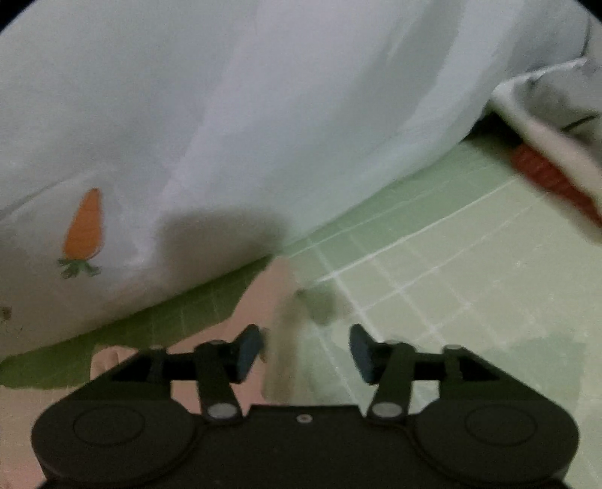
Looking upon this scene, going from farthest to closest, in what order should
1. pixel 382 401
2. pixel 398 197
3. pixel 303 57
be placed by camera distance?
1. pixel 398 197
2. pixel 303 57
3. pixel 382 401

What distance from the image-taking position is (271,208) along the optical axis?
0.177 meters

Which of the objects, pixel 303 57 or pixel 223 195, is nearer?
pixel 303 57

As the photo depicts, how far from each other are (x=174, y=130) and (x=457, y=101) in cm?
21.6

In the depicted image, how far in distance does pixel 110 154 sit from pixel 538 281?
0.329m

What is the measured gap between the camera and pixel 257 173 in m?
0.152

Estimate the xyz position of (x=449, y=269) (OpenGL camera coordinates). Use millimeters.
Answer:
(129, -9, -229)

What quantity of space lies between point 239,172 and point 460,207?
0.816ft

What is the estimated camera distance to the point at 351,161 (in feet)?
0.588

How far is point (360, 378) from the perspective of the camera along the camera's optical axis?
181 mm

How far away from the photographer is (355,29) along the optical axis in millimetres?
112

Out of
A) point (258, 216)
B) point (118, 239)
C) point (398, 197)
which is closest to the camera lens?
point (118, 239)

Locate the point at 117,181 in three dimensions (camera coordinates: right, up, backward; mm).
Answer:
(-96, 40, -115)

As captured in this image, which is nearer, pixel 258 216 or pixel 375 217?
pixel 258 216

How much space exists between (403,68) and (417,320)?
183 millimetres

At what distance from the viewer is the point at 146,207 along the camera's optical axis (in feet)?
0.437

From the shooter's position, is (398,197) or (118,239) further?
(398,197)

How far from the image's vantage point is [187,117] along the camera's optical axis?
114 millimetres

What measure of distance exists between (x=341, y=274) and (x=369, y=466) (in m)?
0.217

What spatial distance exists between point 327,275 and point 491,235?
6.93 inches

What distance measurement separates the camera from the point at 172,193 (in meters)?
0.136

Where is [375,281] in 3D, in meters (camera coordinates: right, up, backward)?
(0.060, -0.019, -0.240)

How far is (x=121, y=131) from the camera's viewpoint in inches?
3.96
